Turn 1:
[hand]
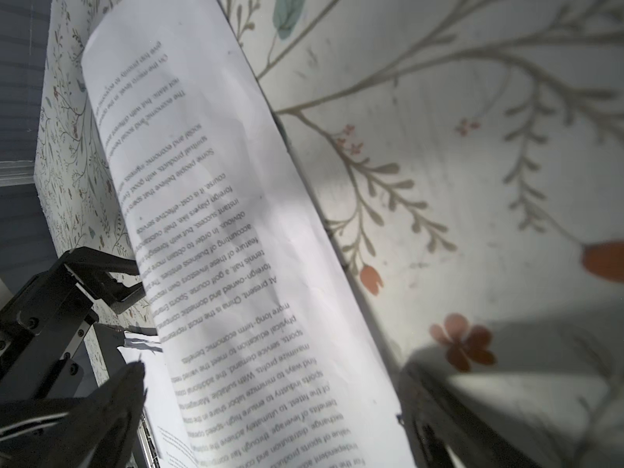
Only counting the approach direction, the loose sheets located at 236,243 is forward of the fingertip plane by 4.3 cm.
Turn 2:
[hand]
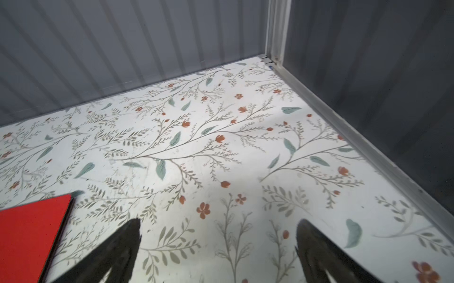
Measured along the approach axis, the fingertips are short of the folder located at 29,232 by 6.8 cm.
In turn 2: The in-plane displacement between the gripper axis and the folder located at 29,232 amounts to 23.4 cm to the left and 10.1 cm down.
